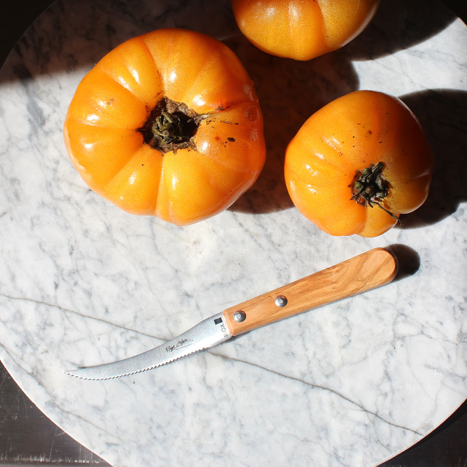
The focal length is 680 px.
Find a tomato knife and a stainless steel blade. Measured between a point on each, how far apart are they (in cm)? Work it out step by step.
Tomato knife: pixel (261, 311), depth: about 39.2 cm
Stainless steel blade: pixel (163, 351), depth: about 40.3 cm
Difference across the image: about 6.3 cm
Depth difference = 40.3 - 39.2 = 1.1 cm
Distance = sqrt(difference across the image^2 + depth difference^2) = sqrt(6.3^2 + 1.1^2) = 6.4 cm
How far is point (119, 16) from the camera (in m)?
0.42
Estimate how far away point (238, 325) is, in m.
0.39
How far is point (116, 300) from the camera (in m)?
0.42
